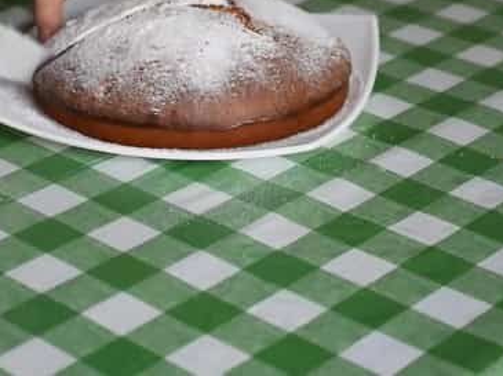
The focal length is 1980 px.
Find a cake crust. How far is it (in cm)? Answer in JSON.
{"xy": [193, 68], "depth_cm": 149.1}
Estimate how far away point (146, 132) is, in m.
1.49
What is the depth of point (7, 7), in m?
1.78
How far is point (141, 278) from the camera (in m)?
1.35
